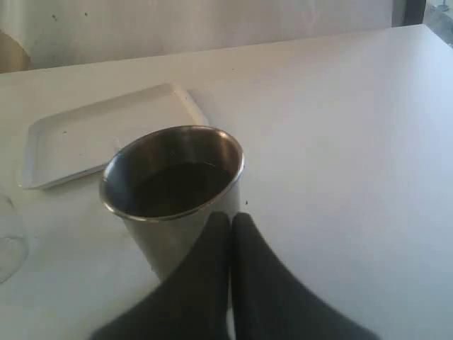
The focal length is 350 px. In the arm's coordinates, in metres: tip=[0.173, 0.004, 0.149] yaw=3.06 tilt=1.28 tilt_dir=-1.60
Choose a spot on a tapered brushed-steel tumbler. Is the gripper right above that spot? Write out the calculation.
Tapered brushed-steel tumbler: at (173, 178)
Going straight down, the gripper lands: below the picture
Offset right in the picture ≈ -0.051 m
Offset up in the picture ≈ 0.122 m
Picture right, in the arm's axes = (cos(yaw), sin(yaw)) = (cos(3.06), sin(3.06)) = (-0.997, 0.082)
Picture up, in the arm's axes = (-sin(yaw), cos(yaw)) = (-0.082, -0.997)
Move = offset right × picture right + offset up × picture up = -0.051 × (-0.997, 0.082) + 0.122 × (-0.082, -0.997) = (0.041, -0.126) m
Goal = tip + move = (0.173, 0.004) + (0.041, -0.126) = (0.214, -0.122) m
Distance to move = √(0.041² + (-0.126)²) = 0.133 m
Lined up (within 0.02 m)? 0.133 ≥ 0.02, so no
